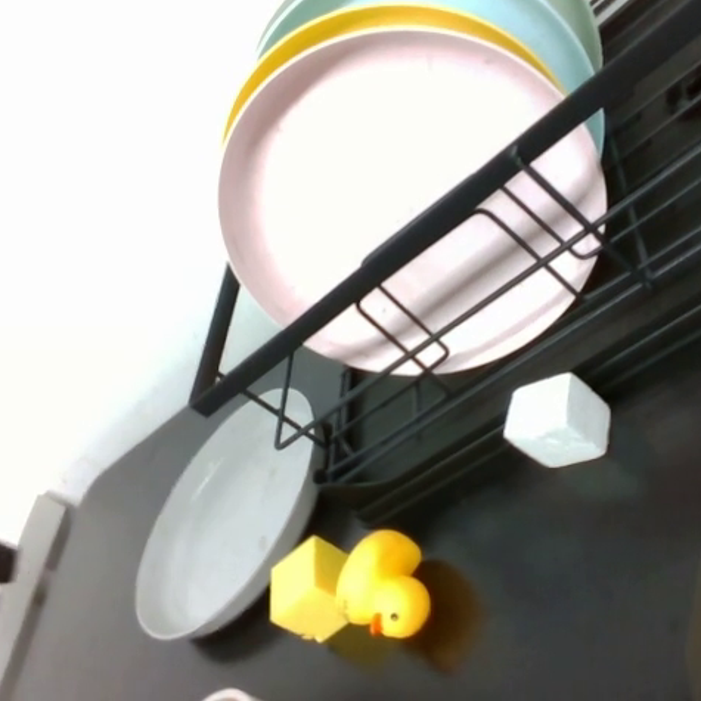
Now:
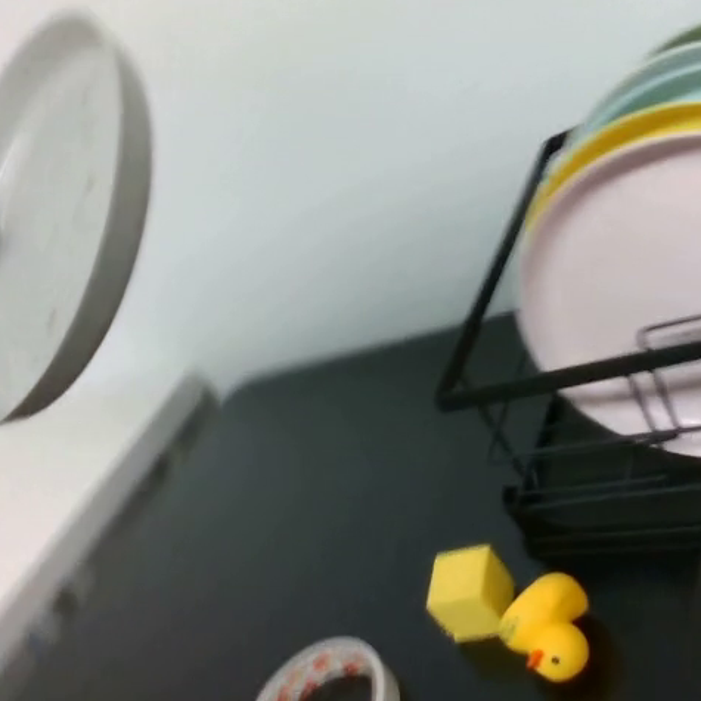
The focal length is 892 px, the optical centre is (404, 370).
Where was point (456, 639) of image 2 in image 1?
[319, 640]
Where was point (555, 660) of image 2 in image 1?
[394, 616]
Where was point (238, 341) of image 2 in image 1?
[77, 443]
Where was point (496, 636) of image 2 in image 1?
[347, 620]
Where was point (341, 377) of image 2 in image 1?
[173, 435]
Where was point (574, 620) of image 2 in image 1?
[412, 572]
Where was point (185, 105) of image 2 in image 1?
out of view
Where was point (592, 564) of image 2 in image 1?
[416, 510]
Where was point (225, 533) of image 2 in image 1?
[101, 634]
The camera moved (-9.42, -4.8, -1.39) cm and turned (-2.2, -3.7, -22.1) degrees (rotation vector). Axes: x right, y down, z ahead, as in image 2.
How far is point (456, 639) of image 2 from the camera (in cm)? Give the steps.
Same point in image 1: (319, 640)
Lens distortion: small
With the camera's turn undone = (319, 640) rotated by (2.2, 3.7, 22.1) degrees = (289, 562)
Disparity in x = 289 - 456 = -167 px
Pixels from centre = 289 - 404 = -115 px
Depth = (focal length * move right - pixels from centre * move ahead) / disparity = (892 * (-9.42) - (-115) * (-1.39)) / (-167) = (-8402.64 - 159.85) / (-167) = -8562.49 / (-167) = 51.3 cm
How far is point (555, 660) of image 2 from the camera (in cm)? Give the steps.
Same point in image 1: (394, 616)
Lens distortion: small
With the camera's turn undone = (394, 616) rotated by (2.2, 3.7, 22.1) degrees = (366, 569)
Disparity in x = 366 - 555 = -189 px
Pixels from centre = 366 - 404 = -38 px
Depth = (focal length * move right - pixels from centre * move ahead) / disparity = (892 * (-9.42) - (-38) * (-1.39)) / (-189) = (-8402.64 - 52.82) / (-189) = -8455.46 / (-189) = 44.7 cm
